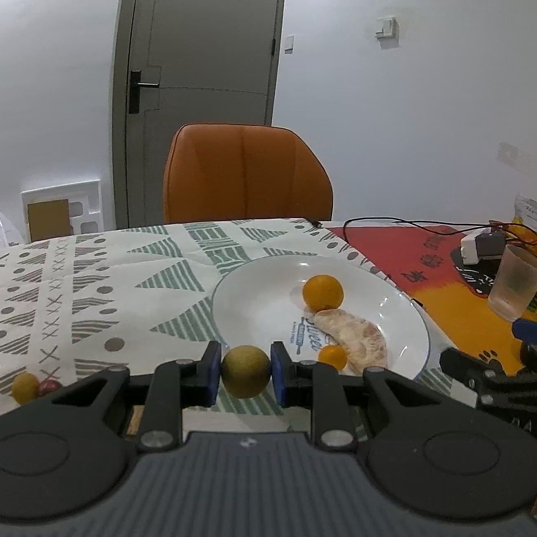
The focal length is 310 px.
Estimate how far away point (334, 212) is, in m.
1.286
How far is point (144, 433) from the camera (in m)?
0.061
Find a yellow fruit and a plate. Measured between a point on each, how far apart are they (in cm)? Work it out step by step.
Yellow fruit: pixel (322, 291), depth ≈ 30.5 cm
Plate: pixel (258, 306), depth ≈ 31.2 cm
Gap in the image plane ≈ 6.7 cm
Depth gap = 31.2 - 30.5 = 0.7 cm
Distance = √(gap in the image plane² + depth gap²) = √(6.7² + 0.7²) = 6.7 cm
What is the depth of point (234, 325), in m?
0.266
